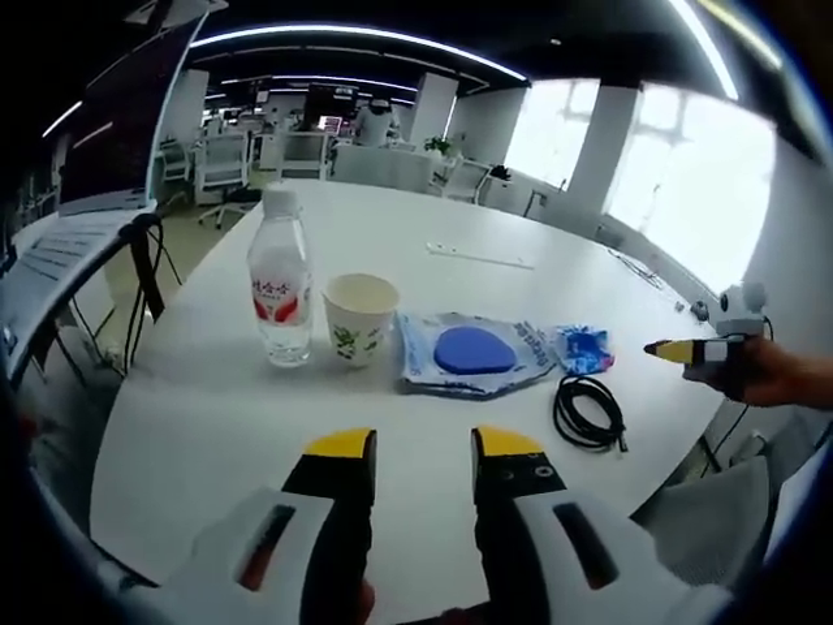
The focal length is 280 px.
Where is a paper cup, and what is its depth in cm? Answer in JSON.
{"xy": [361, 317], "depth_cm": 23.6}
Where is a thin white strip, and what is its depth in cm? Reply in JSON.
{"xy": [479, 254], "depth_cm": 64.4}
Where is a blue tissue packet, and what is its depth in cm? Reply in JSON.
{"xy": [582, 348], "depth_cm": 39.5}
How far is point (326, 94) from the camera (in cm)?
243.0
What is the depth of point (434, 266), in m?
0.528
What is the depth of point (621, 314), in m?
0.608
